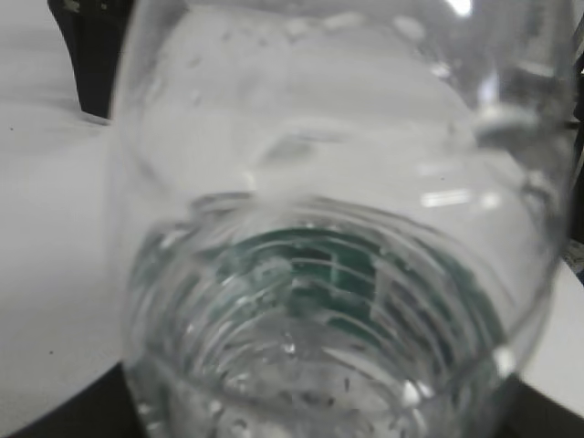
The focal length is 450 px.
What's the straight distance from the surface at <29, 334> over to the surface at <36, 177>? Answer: 10.5 centimeters
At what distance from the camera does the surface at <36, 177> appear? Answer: 24.1 centimeters
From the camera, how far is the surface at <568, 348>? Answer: 21.8 centimeters
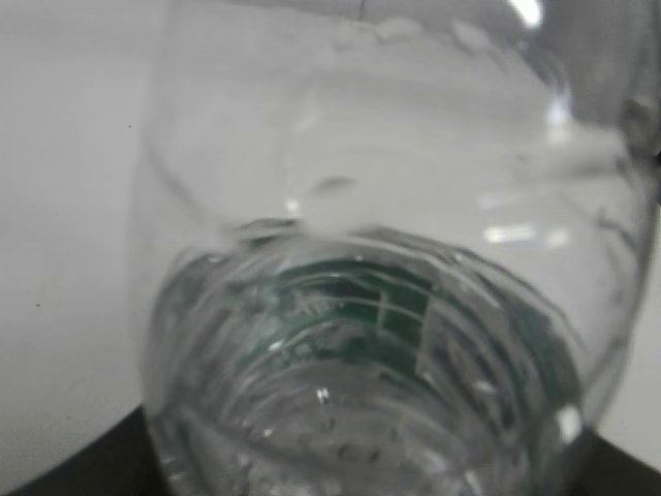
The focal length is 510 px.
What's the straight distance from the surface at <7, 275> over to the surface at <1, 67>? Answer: 21.0 centimeters
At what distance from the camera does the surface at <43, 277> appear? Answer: 19.7 centimeters
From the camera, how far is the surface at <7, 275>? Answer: 19.5 centimeters
